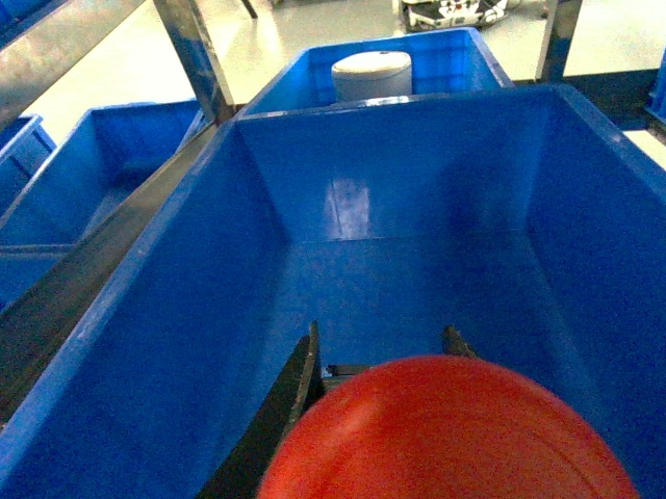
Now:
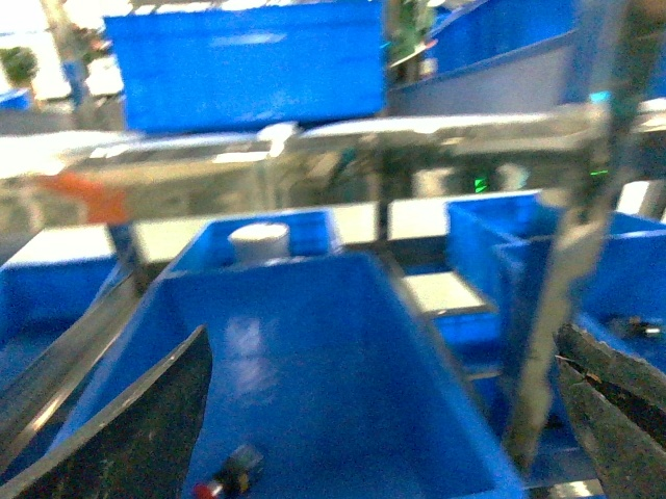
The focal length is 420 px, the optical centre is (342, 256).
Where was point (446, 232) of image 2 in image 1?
[664, 62]
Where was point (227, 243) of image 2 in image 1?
[327, 79]
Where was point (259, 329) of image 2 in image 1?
[371, 200]
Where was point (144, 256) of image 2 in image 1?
[228, 96]
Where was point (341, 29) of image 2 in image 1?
out of view
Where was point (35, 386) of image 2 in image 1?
[99, 254]
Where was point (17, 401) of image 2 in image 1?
[77, 272]
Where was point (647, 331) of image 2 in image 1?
out of view
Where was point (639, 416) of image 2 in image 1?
on the gripper
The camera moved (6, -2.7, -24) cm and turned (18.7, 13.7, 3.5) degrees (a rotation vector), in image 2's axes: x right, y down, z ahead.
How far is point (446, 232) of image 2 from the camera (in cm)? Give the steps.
Match in image 1: (664, 62)
Lens distortion: small
With the camera's turn undone = (664, 62) rotated by (-18.7, -13.7, -3.5) degrees = (502, 213)
Shift in x = 502 - 446 = 56 px
Pixels from centre = 502 - 342 = 160 px
Depth = (focal length · move right - pixels from centre · move ahead) / shift = (420 · 6 - 160 · (-24)) / 56 = (2520 - (-3840)) / 56 = 6360 / 56 = 113.6 cm
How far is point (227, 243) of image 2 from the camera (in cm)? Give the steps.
Match in image 1: (327, 79)
Lens distortion: small
With the camera's turn undone = (327, 79) rotated by (-18.7, -13.7, -3.5) degrees = (222, 226)
Shift in y = 226 - 243 = -17 px
Pixels from centre = 226 - 256 = -30 px
Depth = (focal length · move down - pixels from centre · move ahead) / shift = (420 · (-2.7) - (-30) · (-24)) / (-17) = (-1134 - 720) / (-17) = -1854 / (-17) = 109.1 cm
